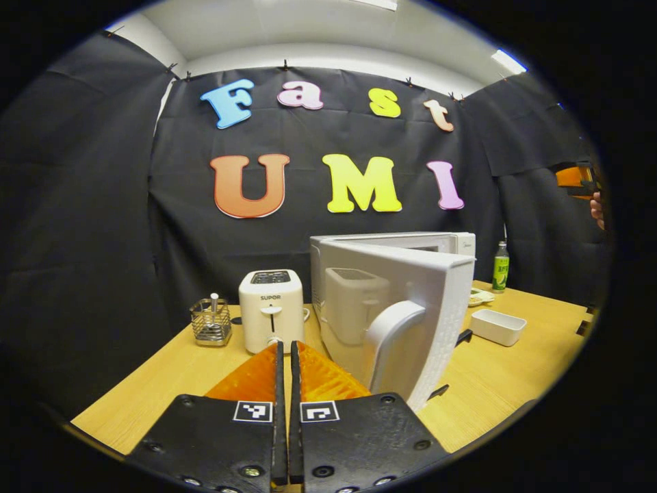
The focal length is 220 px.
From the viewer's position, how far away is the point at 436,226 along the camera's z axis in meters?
0.974

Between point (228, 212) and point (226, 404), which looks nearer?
point (226, 404)

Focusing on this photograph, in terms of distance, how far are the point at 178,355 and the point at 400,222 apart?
3.149 feet

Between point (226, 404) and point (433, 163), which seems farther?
point (433, 163)

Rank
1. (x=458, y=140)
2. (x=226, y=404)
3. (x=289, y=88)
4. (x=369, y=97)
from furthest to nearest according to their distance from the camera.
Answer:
(x=458, y=140), (x=369, y=97), (x=289, y=88), (x=226, y=404)

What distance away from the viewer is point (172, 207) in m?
0.691

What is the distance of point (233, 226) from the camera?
0.770 meters

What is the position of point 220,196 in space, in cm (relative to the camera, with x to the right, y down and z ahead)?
(-41.5, -22.4, 75.5)

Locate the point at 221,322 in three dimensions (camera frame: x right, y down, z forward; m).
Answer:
(-0.226, 0.189, 0.405)

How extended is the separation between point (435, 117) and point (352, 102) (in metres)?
0.544

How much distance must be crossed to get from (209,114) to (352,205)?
0.831 metres

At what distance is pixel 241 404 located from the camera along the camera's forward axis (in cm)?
5.9

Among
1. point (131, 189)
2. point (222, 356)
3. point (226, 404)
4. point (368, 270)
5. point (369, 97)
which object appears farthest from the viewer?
point (369, 97)

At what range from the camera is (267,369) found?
0.099m

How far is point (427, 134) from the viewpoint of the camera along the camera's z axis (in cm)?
98.9

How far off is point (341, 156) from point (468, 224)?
0.776 metres

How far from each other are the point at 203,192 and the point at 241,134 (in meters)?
0.341

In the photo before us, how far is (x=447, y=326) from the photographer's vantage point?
115 mm

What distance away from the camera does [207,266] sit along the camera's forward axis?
74.2 centimetres

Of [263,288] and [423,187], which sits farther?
[423,187]

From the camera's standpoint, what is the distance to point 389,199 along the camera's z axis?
3.089ft

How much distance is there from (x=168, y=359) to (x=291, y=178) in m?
0.811

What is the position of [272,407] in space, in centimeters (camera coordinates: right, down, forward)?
(-1.8, 7.1, 6.0)
